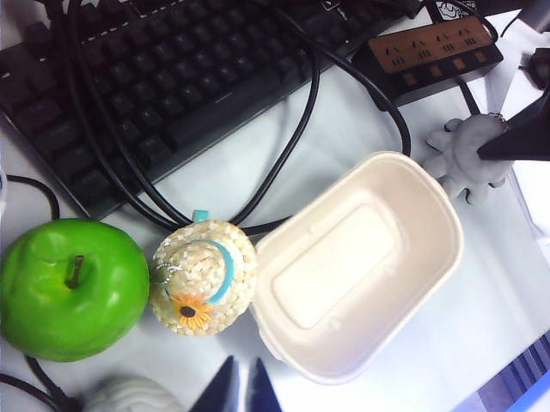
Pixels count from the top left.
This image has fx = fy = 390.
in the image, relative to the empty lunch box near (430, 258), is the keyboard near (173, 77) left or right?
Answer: left
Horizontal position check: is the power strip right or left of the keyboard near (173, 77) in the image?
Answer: right
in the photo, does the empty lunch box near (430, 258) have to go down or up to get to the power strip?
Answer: up
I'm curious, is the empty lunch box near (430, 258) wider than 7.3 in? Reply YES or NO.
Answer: NO.
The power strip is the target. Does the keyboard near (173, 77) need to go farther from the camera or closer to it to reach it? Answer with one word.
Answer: farther
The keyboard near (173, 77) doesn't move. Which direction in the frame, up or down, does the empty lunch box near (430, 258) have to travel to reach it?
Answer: up
